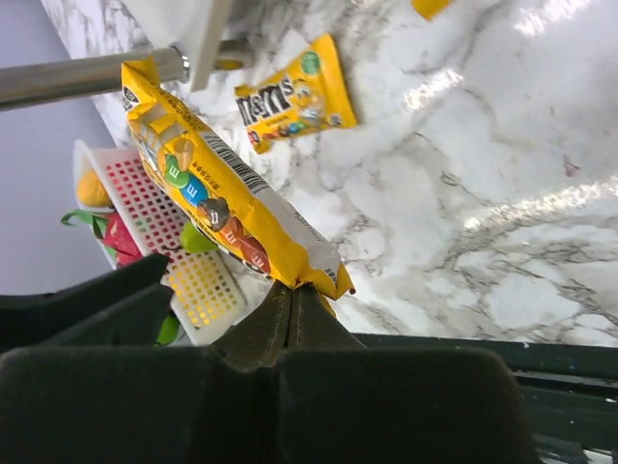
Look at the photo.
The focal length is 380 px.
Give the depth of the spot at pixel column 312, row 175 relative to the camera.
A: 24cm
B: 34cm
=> B
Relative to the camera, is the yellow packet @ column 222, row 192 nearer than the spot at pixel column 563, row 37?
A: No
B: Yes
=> B
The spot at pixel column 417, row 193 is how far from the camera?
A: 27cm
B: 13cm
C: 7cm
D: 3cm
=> A
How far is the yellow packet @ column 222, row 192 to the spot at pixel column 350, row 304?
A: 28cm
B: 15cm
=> A
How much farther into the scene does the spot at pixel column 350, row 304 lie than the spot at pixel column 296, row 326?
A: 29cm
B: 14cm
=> A
